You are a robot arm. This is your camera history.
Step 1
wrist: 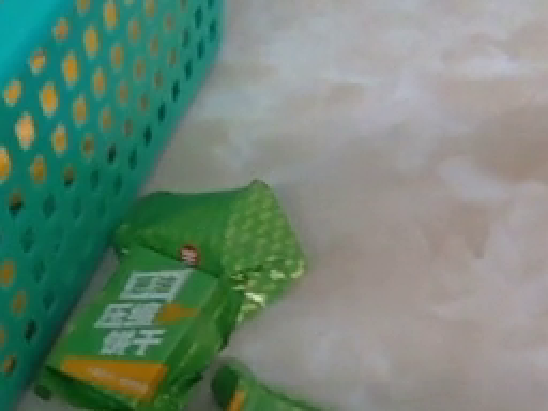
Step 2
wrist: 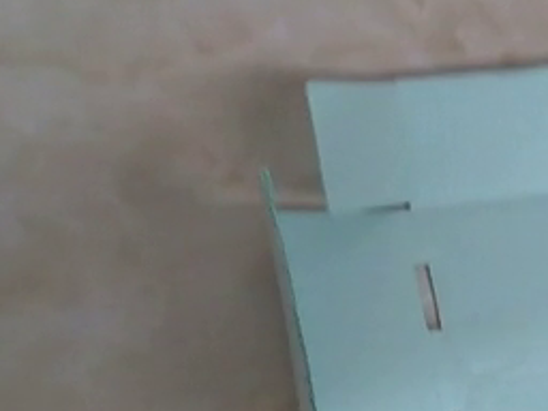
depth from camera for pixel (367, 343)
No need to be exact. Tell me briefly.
Roughly 24 centimetres from the viewpoint.

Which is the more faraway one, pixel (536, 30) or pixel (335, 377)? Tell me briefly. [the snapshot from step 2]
Pixel (536, 30) is further.

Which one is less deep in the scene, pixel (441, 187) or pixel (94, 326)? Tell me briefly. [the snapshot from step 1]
The closer one is pixel (94, 326).

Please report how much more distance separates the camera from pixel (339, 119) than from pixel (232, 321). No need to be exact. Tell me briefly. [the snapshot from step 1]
I'd say 6 centimetres.

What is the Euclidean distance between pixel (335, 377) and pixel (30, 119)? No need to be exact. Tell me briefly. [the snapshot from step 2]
Estimated: 12 centimetres.

